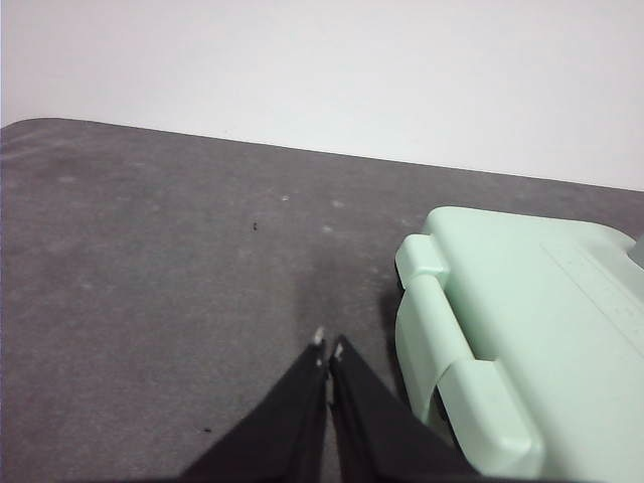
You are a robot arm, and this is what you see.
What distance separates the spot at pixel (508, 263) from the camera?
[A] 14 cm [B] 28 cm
B
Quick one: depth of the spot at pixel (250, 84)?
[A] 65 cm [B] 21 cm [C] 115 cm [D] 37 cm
A
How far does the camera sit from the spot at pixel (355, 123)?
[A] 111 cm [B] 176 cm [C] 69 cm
C
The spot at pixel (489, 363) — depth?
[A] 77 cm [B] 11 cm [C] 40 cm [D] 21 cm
D
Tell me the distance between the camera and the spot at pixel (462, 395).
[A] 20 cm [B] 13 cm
A
